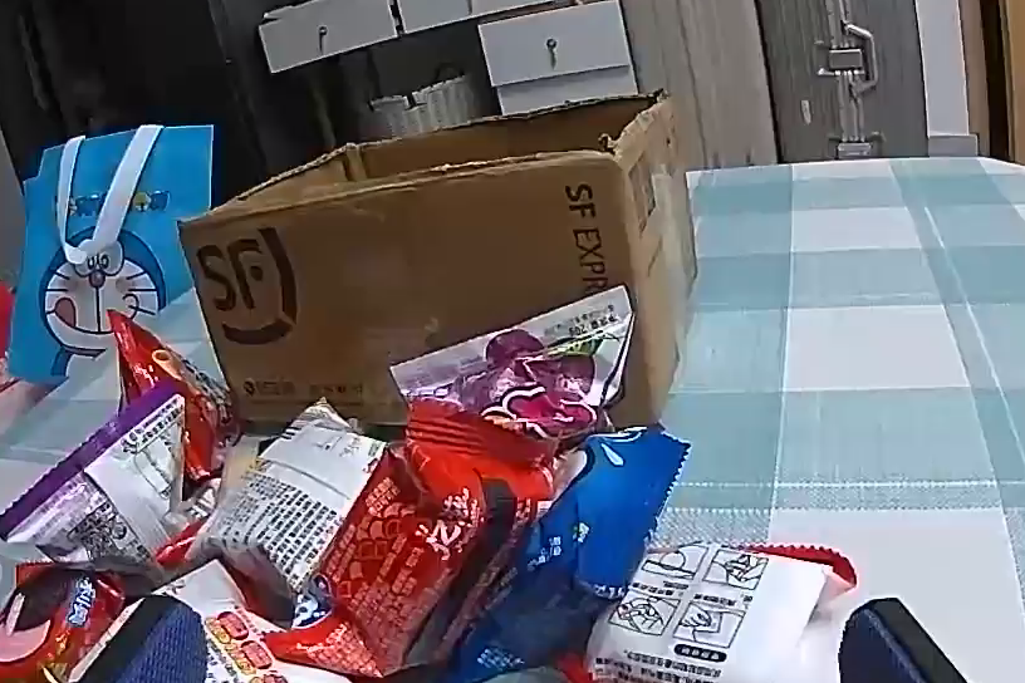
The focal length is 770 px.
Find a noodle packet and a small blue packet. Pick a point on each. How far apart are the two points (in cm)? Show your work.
Noodle packet: at (692, 659), depth ≈ 16.3 cm
Small blue packet: at (582, 556), depth ≈ 16.9 cm
Gap in the image plane ≈ 3.4 cm
Depth gap = 16.9 − 16.3 = 0.6 cm
Total distance = √(gap in the image plane² + depth gap²) = √(3.4² + 0.6²) = 3.5 cm
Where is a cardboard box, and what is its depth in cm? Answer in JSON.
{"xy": [358, 263], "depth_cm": 28.8}
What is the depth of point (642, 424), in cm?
28.2
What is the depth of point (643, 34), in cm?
161.6
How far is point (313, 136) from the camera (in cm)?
223.0
